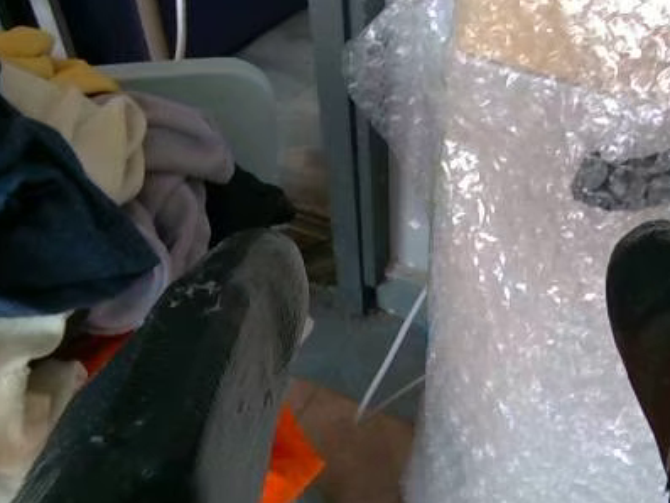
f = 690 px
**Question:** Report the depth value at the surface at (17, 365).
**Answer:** 25.2 cm

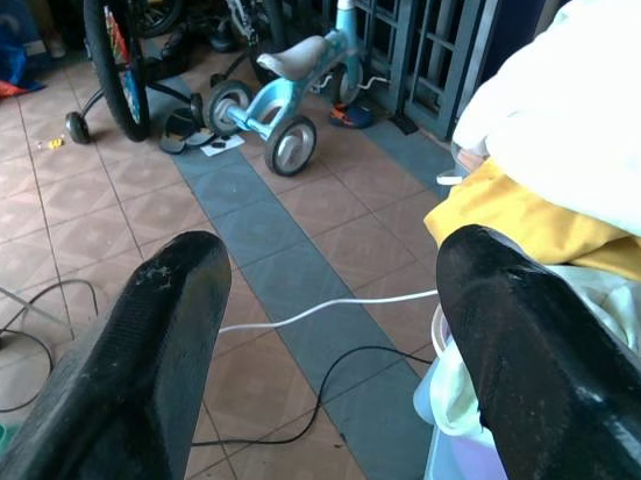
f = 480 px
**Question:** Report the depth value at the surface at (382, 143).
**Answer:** 135.3 cm

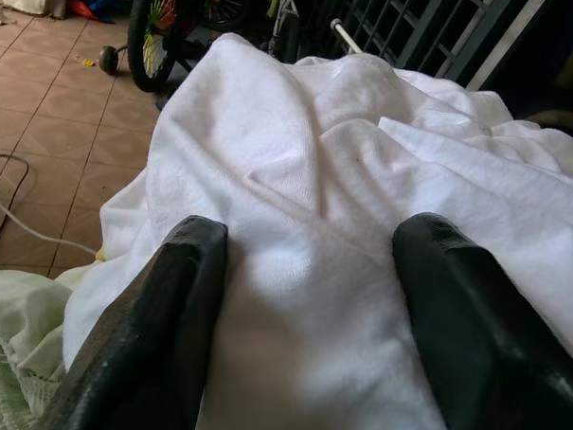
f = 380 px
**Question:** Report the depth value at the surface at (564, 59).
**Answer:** 112.2 cm

